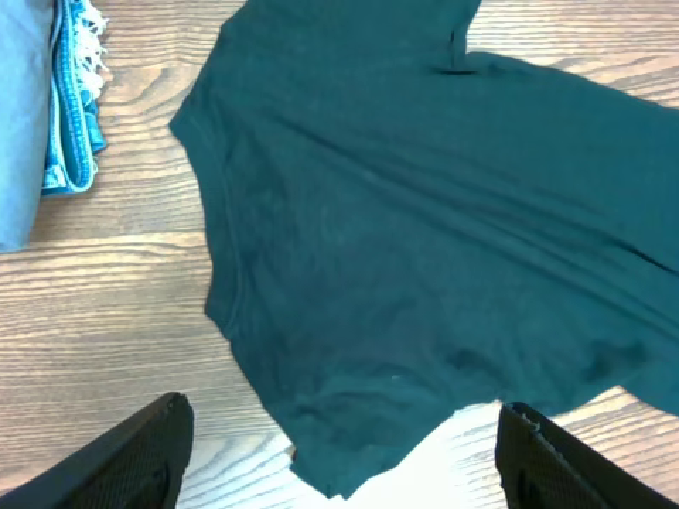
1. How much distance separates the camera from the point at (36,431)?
roughly 33.7cm
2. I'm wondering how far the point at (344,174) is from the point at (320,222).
roughly 4.2cm
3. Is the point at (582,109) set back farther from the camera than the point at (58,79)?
yes
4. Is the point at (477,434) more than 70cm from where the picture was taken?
no
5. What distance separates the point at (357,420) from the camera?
roughly 36.3cm
